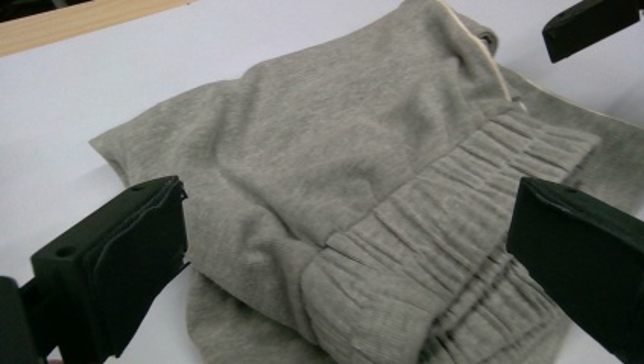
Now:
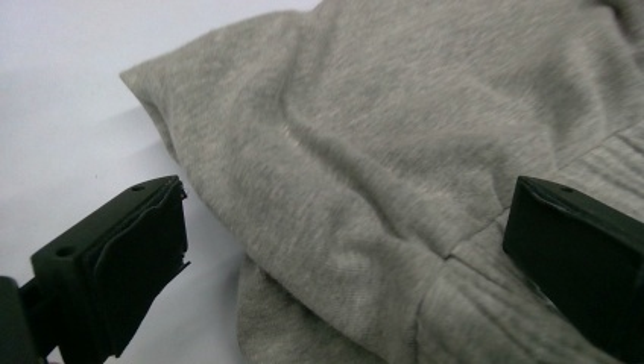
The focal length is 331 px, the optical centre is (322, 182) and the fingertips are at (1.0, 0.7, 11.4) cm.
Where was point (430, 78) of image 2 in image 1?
[333, 120]
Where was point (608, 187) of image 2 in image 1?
[447, 181]
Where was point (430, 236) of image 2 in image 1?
[309, 233]
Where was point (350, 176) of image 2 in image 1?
[264, 199]
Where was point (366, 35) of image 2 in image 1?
[282, 93]
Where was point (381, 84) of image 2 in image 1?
[294, 128]
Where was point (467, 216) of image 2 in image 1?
[350, 211]
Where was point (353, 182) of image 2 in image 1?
[264, 202]
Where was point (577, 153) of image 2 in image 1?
[427, 161]
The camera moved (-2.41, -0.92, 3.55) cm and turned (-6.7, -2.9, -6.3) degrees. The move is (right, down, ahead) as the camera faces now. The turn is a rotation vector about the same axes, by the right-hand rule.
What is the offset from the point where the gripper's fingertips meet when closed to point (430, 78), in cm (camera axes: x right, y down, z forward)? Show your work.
Same point in image 1: (333, 120)
Lens distortion: small
Without the rotation = (333, 120) rotated by (6.7, 2.9, 6.3) degrees = (360, 81)
Shift in x = 360 - 430 = -70 px
Pixels from centre = 360 - 322 = 38 px
Depth = (focal length * move right - pixels from centre * move ahead) / shift = (331 * (-2.41) - 38 * 3.55) / (-70) = (-797.71 - 134.9) / (-70) = -932.61 / (-70) = 13.3 cm
Right of the camera = (x - centre x) * depth / focal length = (430 - 322) * 13.3 / 331 = 4.3 cm
Down from the camera = (y - centre y) * depth / focal length = (78 - 182) * 13.3 / 331 = -4.2 cm
From the fingertips = (right, down, depth) - fingertips = (4.3, -4.2, 13.3) - (1.0, 0.7, 11.4) = (3.3, -4.9, 1.9) cm
Would closing now pinch that exact spot? no
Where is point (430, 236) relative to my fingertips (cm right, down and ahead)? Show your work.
Same point in image 1: (309, 233)
Lens distortion: small
Without the rotation = (309, 233) rotated by (6.7, 2.9, 6.3) degrees = (322, 193)
Shift in x = 322 - 430 = -108 px
Pixels from centre = 322 - 322 = 0 px
Depth = (focal length * move right - pixels from centre * move ahead) / shift = (331 * (-2.41) - 0 * 3.55) / (-108) = (-797.71 - 0) / (-108) = -797.71 / (-108) = 7.4 cm
Right of the camera = (x - centre x) * depth / focal length = (430 - 322) * 7.4 / 331 = 2.4 cm
Down from the camera = (y - centre y) * depth / focal length = (236 - 182) * 7.4 / 331 = 1.2 cm
From the fingertips = (right, down, depth) - fingertips = (2.4, 1.2, 7.4) - (1.0, 0.7, 11.4) = (1.4, 0.5, -4.0) cm
Would closing now pinch that exact spot? maybe
